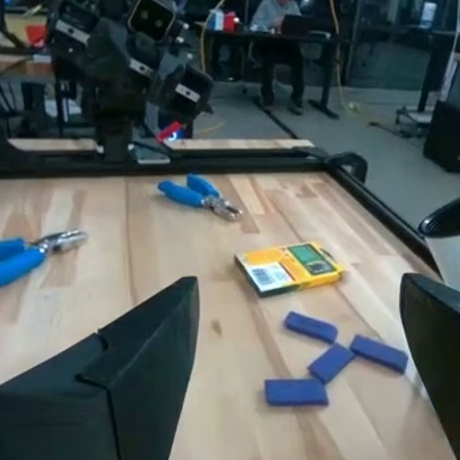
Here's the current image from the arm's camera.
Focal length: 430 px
Looking down the gripper's axis, the fingertips are behind the pliers at pixel [19, 256] by 30.7 centimeters.
To grasp the pliers at pixel [19, 256], the jaws have to slide left.
